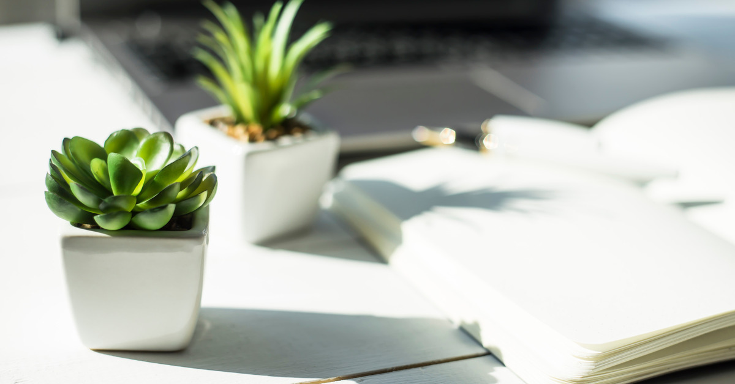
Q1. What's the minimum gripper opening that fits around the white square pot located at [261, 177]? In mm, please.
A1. 52

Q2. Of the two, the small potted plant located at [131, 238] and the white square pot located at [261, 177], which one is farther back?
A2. white square pot

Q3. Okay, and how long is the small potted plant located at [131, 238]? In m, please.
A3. 0.082

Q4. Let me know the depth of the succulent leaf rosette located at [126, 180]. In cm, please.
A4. 35.5

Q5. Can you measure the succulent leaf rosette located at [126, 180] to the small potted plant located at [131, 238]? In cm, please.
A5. 2.1

